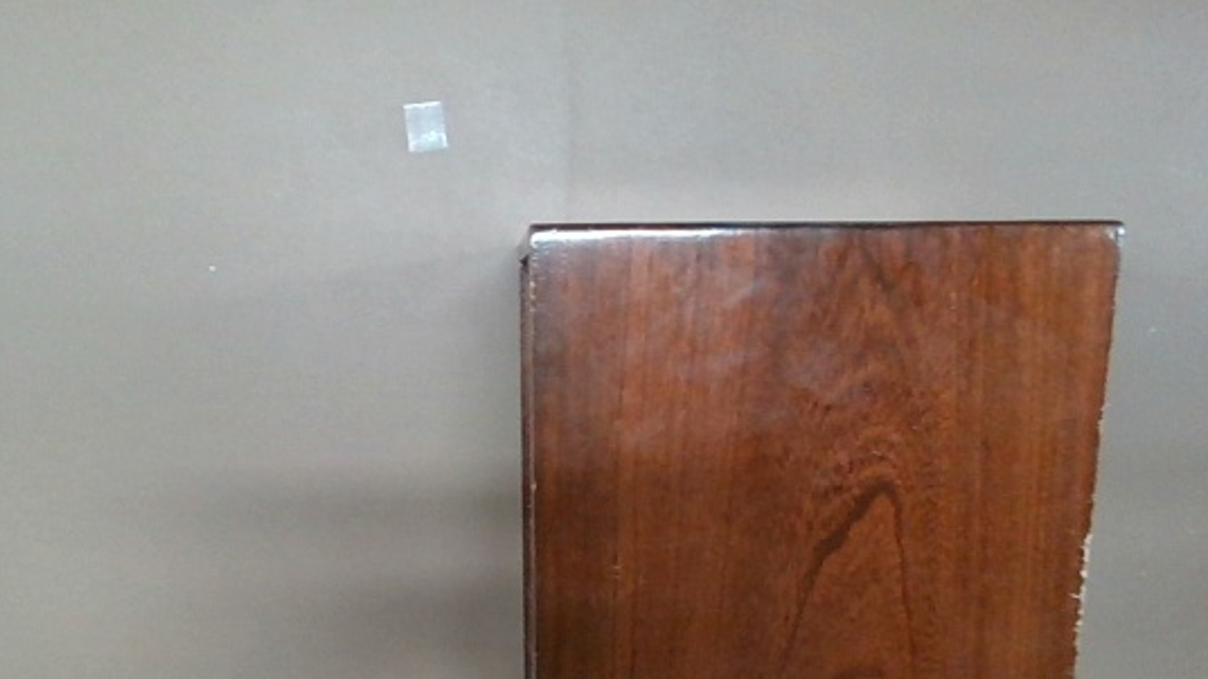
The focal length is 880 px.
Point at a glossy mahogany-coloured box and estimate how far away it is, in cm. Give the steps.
Pixel: (810, 443)
Edge pixels: (525, 581), (1081, 577)
Apparent span = √((1081 − 525)² + (581 − 577)²) = 556 px
Physical span ≈ 25.8 cm
Depth = focal length × physical span ÷ apparent span = 880 × 25.8 ÷ 556 = 40.8 cm
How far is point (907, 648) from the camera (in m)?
0.41
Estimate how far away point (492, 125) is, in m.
0.56
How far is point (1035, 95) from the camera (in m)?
0.56
